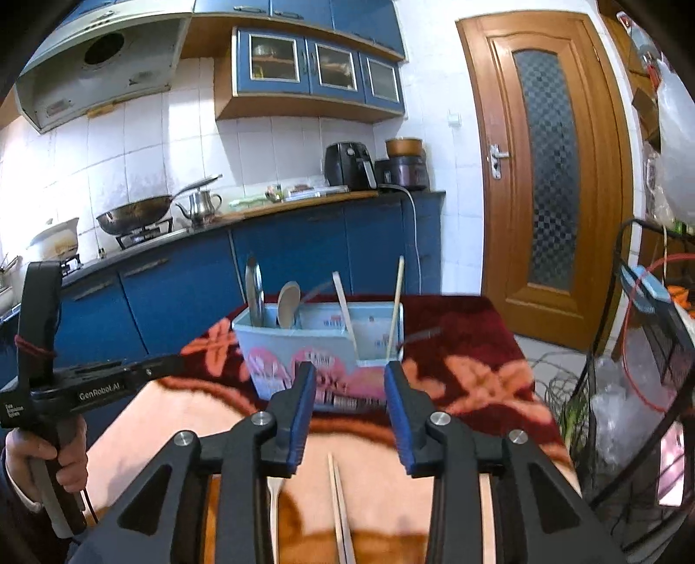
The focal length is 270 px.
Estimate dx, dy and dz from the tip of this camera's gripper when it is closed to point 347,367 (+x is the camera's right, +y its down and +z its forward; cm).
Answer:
(-0.2, 3.1, 13.8)

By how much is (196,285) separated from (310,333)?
25.39 inches

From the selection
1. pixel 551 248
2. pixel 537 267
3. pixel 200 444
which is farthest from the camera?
pixel 537 267

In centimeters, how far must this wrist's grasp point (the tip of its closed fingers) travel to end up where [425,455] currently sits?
6.7

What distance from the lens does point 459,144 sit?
124.1cm

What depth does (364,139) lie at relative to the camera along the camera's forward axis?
63.00 inches

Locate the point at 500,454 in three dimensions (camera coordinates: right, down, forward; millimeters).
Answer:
(47, 48, 63)

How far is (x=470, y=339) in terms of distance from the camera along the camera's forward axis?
1.281 ft

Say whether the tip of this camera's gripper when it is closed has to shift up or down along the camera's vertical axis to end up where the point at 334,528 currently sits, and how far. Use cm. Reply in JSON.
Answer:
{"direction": "down", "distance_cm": 15.2}

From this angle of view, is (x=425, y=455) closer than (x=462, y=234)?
Yes

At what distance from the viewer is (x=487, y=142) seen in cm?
105.1

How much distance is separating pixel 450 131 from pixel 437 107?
18.2 cm

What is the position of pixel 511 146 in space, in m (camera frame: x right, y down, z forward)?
(0.807, -0.767, 0.970)

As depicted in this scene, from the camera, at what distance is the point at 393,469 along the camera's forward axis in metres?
0.212

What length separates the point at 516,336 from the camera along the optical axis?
4.339ft

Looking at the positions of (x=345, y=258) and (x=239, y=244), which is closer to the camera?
(x=239, y=244)

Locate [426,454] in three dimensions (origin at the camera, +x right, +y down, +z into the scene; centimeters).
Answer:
(2.3, 4.5, 6.7)

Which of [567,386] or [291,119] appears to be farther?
[291,119]

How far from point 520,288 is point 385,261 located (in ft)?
2.522

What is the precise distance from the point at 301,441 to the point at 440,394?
0.914 ft

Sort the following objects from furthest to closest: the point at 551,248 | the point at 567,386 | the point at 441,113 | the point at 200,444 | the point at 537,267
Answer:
the point at 441,113
the point at 537,267
the point at 551,248
the point at 567,386
the point at 200,444

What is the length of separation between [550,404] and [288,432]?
123.6 centimetres

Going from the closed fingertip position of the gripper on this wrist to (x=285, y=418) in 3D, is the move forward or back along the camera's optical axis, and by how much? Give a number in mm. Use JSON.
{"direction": "back", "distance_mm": 49}

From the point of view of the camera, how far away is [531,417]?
0.228 m

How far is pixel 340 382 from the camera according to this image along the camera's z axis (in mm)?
277

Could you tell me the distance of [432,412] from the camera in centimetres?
8.2

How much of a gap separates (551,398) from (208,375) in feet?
4.127
